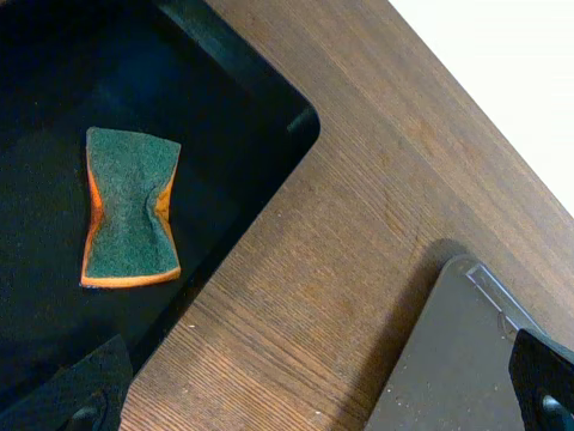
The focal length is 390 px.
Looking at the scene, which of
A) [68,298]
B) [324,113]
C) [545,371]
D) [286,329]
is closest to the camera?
[545,371]

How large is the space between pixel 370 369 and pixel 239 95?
252 mm

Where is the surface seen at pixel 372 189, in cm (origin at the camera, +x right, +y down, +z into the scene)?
(8.3, -2.5, 37.0)

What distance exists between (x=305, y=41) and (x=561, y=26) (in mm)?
262

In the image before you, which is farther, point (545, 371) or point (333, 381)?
point (333, 381)

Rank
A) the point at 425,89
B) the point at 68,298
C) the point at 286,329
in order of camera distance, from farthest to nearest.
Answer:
1. the point at 425,89
2. the point at 286,329
3. the point at 68,298

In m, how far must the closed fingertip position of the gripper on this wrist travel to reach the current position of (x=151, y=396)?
0.19

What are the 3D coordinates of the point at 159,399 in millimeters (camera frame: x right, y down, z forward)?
(-79, 114, 248)

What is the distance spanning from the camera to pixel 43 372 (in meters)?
0.23

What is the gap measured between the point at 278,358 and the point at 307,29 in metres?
0.31

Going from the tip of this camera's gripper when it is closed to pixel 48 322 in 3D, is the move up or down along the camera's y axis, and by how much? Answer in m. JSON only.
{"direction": "down", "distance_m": 0.028}

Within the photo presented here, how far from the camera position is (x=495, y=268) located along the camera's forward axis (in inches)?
16.36

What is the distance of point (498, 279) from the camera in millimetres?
401

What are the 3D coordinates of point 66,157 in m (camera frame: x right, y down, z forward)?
(-0.141, -0.037, 0.263)

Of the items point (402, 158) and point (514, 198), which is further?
point (514, 198)

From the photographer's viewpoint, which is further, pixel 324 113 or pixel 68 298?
pixel 324 113

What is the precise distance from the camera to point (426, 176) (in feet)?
1.34

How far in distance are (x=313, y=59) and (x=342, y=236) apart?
18.1 cm

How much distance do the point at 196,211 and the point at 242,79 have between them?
0.390 ft

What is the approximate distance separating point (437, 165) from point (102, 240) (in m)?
0.34

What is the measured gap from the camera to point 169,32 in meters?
0.32

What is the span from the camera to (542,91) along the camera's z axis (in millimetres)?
422

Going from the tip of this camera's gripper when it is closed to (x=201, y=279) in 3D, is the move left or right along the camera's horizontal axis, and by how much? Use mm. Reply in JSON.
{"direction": "left", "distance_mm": 66}

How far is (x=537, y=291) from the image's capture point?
437mm

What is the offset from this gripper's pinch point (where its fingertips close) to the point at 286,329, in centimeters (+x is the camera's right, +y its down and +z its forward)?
(-0.8, 5.2, 20.0)

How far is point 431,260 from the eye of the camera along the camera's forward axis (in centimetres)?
37.7

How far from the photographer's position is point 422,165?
41.0 cm
